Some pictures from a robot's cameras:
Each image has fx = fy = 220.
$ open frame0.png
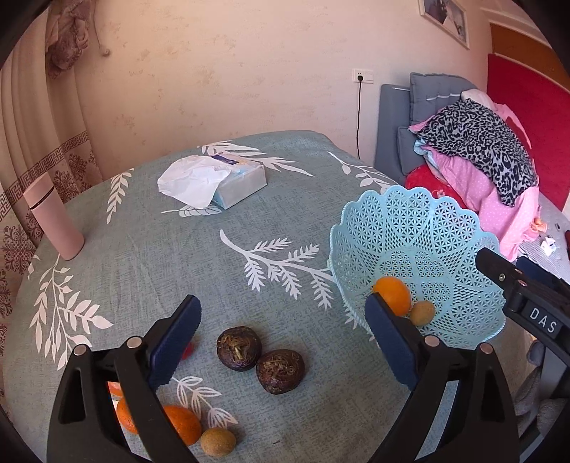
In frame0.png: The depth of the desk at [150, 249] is 26.8 cm.
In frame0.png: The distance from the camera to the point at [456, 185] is 93.8 cm.
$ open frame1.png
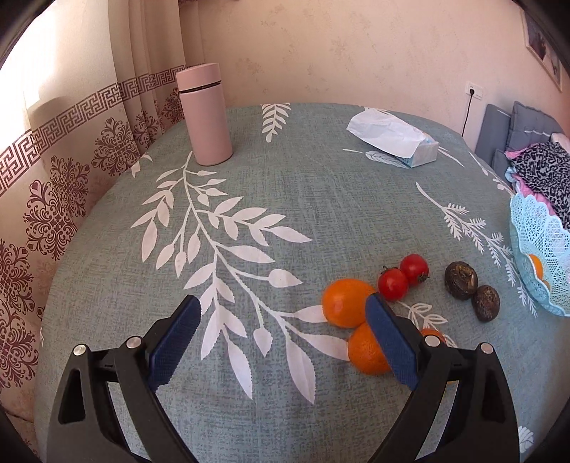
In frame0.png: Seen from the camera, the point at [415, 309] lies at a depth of 17.4 cm.
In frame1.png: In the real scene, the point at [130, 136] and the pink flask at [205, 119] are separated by 24.5 cm, point to point.
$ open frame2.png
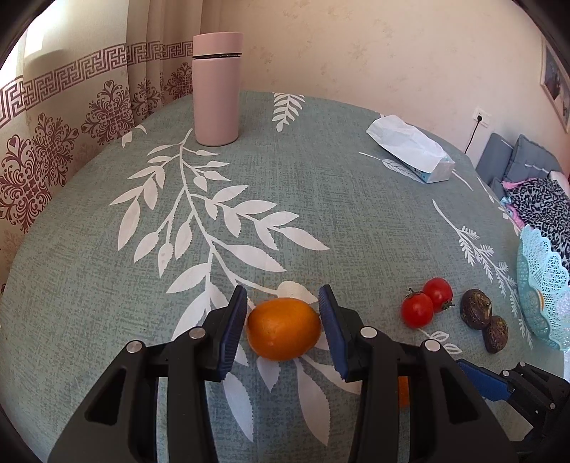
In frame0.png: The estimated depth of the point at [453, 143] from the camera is 93.1 cm.
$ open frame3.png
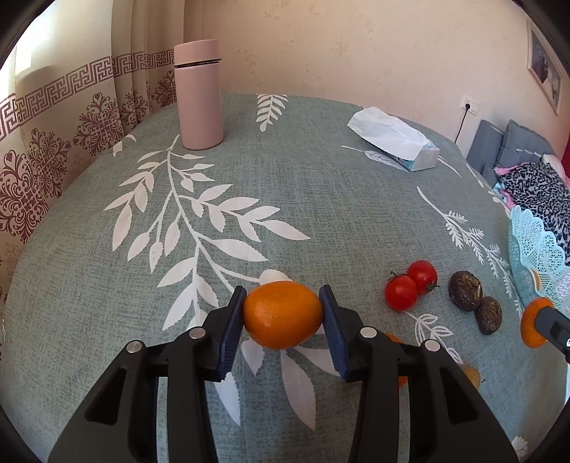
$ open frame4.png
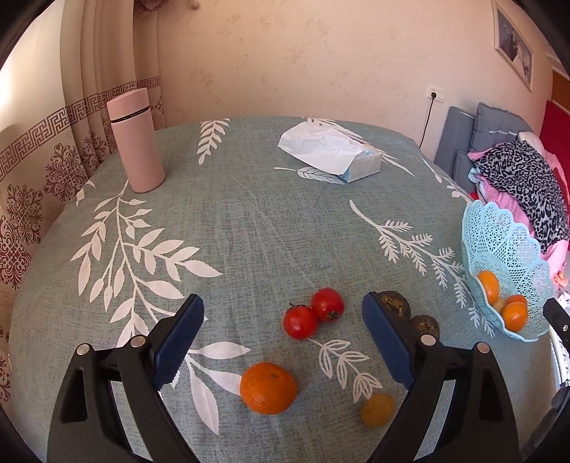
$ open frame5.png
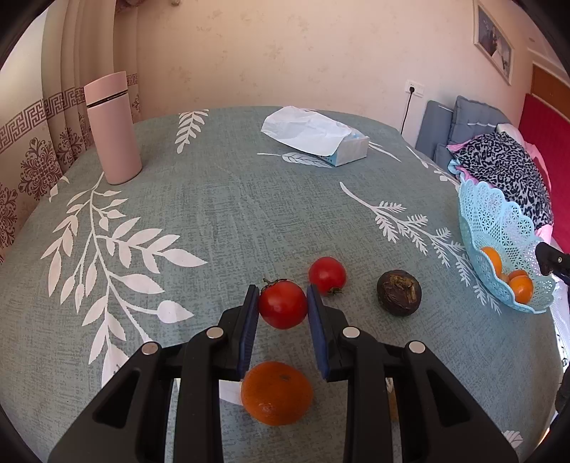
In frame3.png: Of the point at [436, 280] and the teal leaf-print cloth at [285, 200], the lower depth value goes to the point at [436, 280].
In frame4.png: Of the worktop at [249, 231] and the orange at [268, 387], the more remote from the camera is the worktop.
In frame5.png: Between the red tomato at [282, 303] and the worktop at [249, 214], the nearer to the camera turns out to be the red tomato.
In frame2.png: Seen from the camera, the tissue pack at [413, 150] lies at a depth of 26.3 cm.
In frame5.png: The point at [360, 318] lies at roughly 15.1 cm from the camera.
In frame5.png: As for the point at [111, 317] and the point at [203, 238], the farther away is the point at [203, 238].
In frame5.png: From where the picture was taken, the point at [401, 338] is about 13.9 cm away.
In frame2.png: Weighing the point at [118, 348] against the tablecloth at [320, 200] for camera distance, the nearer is the point at [118, 348].
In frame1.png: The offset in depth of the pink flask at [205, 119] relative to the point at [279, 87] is -57.9 cm.
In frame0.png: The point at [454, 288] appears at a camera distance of 19.5 cm.
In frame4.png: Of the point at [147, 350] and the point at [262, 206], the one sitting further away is the point at [262, 206].
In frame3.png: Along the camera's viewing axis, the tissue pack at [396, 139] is 27.4 cm out.
